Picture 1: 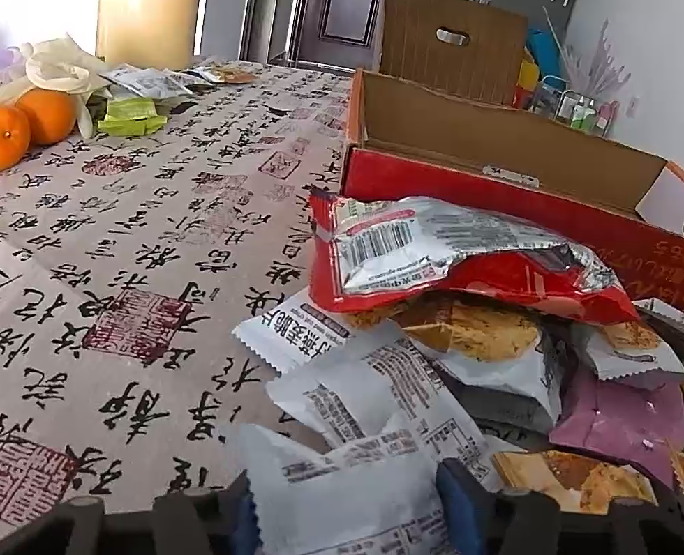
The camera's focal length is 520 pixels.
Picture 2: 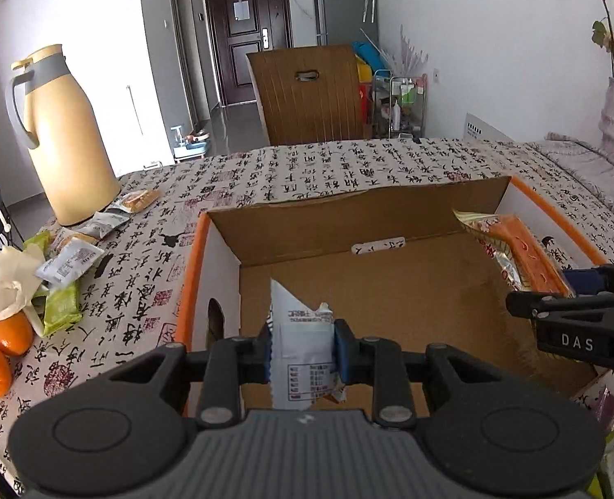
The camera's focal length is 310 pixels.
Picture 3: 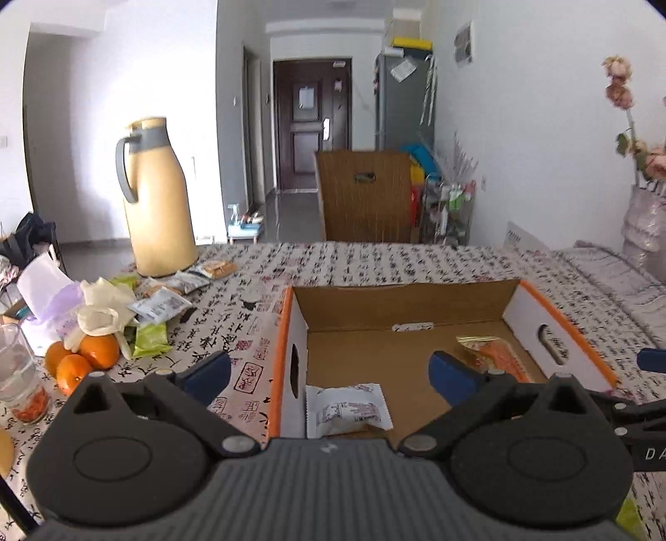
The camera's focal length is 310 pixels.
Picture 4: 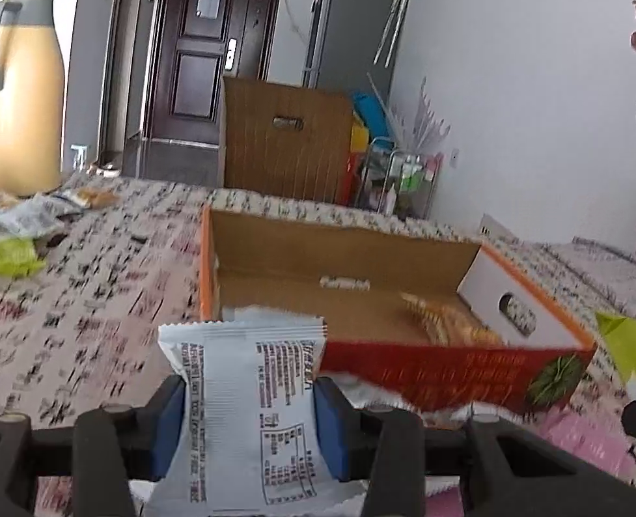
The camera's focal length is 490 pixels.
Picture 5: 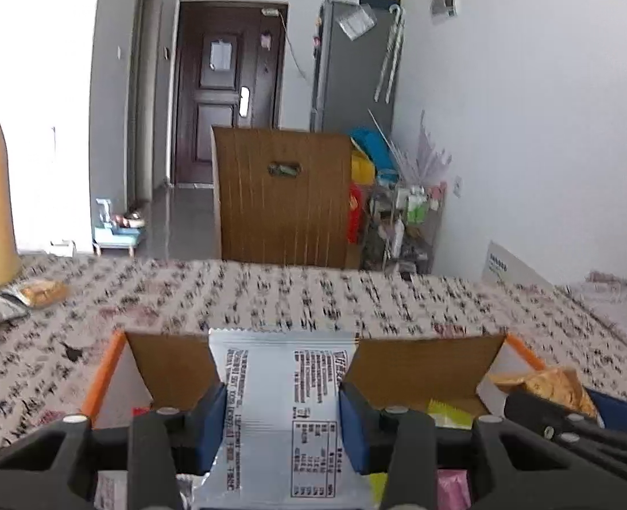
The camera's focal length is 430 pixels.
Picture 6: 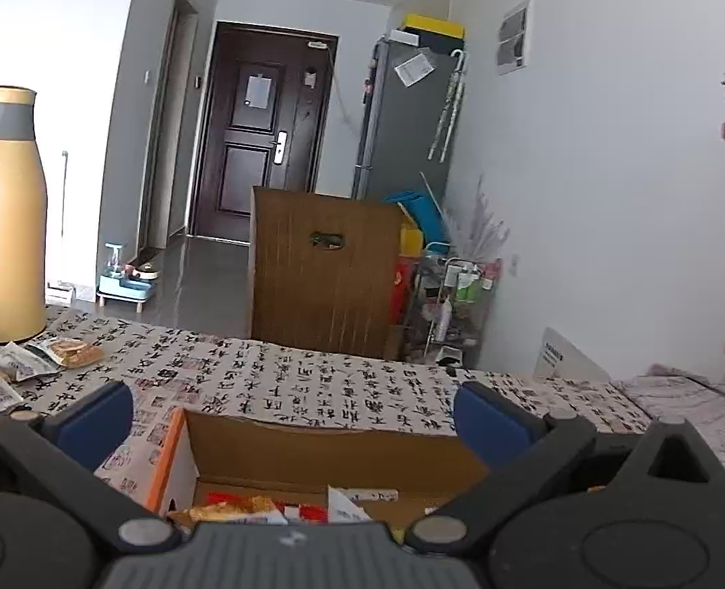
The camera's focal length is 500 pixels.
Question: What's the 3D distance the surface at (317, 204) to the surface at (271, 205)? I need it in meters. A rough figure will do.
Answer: 0.12 meters.

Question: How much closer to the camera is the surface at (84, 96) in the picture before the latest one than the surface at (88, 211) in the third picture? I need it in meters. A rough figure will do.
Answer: 0.41 meters.

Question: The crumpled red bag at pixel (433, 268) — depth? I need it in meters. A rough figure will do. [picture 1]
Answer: 0.19 meters.

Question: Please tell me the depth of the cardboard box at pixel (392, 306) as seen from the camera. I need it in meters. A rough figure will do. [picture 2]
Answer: 0.26 meters.

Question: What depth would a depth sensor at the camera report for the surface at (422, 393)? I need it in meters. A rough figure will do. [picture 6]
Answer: 0.65 meters.

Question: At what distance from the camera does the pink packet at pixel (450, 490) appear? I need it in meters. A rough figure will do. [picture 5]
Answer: 0.19 meters.

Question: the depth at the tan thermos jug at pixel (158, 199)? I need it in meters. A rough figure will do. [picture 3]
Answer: 0.51 meters.

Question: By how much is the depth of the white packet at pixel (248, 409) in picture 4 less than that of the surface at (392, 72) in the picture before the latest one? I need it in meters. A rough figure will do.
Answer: 2.74 meters.

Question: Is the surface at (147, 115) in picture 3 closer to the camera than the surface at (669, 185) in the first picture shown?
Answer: No.

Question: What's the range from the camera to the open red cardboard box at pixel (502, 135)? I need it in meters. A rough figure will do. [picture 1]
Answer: 0.46 meters.

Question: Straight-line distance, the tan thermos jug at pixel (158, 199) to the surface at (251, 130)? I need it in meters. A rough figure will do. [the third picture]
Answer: 3.58 meters.

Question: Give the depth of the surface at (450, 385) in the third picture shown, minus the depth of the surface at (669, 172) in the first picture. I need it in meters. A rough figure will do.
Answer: -0.34 meters.

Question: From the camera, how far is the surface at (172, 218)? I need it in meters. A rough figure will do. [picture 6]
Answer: 4.14 meters.

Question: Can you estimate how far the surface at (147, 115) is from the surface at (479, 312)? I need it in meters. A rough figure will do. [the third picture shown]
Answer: 3.09 meters.

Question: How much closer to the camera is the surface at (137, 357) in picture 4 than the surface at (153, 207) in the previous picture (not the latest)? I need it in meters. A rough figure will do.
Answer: 3.32 meters.

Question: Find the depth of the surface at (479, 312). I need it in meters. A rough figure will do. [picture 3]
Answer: 0.41 meters.

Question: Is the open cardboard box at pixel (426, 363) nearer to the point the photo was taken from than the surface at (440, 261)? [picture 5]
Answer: Yes.

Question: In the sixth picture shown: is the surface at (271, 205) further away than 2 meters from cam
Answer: No.

